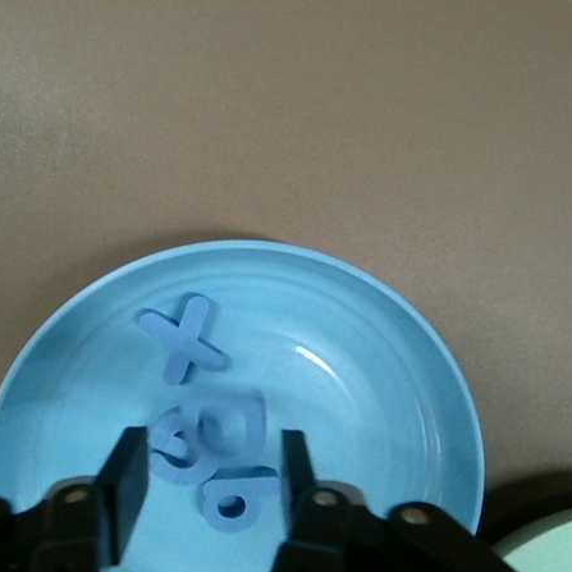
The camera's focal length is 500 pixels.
(1) How far should you strafe to line up with the blue plate at (381,379)? Report lengths in cm.
Solution: 6.8 centimeters right
(2) What forward distance along the tool axis separates the fingertips from the blue plate at (381,379)? Report lengths in cm.
Solution: 4.5 centimeters
(3) How big a vertical shift, in the gripper's own frame, aims the gripper at the blue plate at (381,379)? Report lengths in cm.
Solution: 1.7 centimeters up
